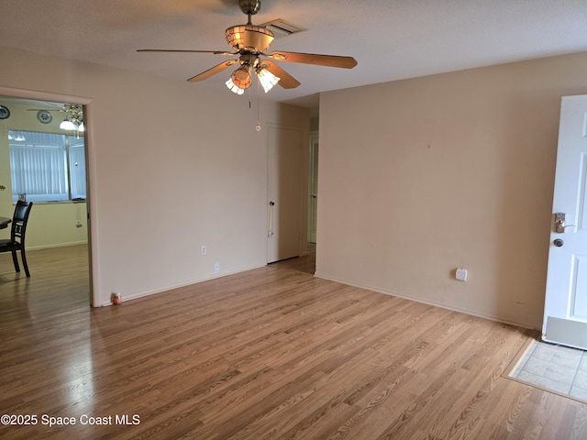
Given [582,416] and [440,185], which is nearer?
[582,416]

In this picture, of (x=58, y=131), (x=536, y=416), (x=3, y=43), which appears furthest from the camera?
(x=58, y=131)

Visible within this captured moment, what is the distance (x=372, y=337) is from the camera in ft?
10.6

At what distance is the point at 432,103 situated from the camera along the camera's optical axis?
3.95 metres

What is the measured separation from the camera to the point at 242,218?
17.4ft

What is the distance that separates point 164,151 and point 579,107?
3.92 m

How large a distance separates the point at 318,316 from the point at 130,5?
2912mm

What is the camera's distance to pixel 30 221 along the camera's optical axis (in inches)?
261

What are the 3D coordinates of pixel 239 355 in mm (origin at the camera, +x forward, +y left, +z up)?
(2908, 407, -1027)

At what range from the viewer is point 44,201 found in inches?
274

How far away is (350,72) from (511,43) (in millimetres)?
1433

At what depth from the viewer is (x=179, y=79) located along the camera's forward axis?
4.31 meters

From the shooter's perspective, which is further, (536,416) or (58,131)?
(58,131)

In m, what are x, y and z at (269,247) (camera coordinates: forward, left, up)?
(5.78, 0.37, -0.41)

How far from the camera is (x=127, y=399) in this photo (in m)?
2.34

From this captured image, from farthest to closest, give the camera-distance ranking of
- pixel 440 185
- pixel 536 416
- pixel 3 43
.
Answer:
pixel 440 185
pixel 3 43
pixel 536 416

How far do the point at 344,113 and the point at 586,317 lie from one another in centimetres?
315

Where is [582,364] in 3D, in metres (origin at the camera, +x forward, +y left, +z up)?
(2.85, -2.15, -1.07)

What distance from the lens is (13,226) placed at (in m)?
5.02

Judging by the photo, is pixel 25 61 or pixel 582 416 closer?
pixel 582 416

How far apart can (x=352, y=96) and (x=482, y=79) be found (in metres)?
1.46

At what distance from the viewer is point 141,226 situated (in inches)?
166

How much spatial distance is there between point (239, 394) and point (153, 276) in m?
2.38
